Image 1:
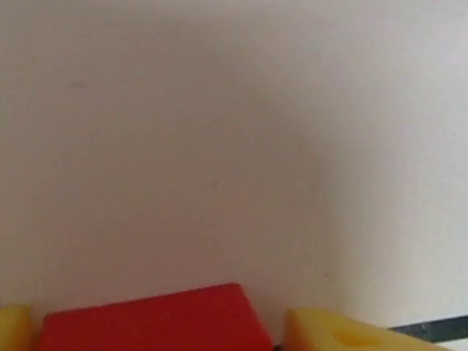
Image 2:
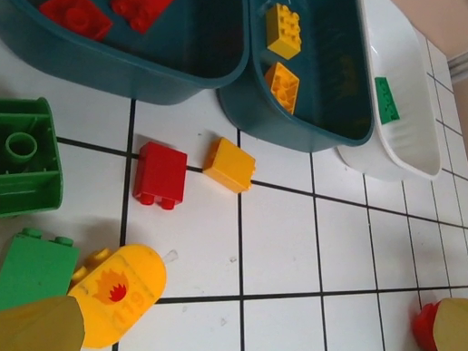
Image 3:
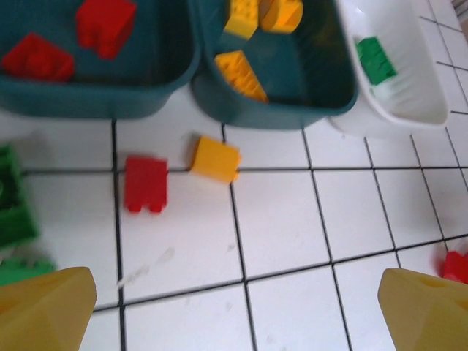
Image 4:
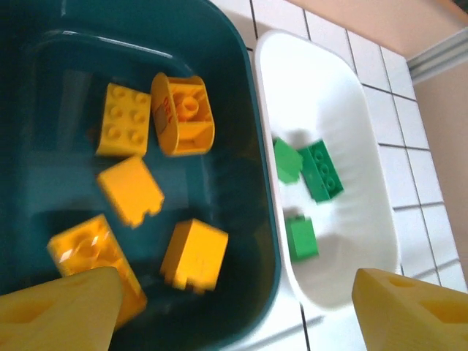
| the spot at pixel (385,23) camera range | 47.1 centimetres |
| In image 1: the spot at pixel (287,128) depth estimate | 9.6 centimetres |
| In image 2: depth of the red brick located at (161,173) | 25.5 centimetres |
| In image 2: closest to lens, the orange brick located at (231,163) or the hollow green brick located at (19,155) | The hollow green brick |
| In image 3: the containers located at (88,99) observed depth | 18.6 centimetres |
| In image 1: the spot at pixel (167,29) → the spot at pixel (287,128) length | 2.4 centimetres |
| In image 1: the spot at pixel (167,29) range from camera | 8.9 centimetres |
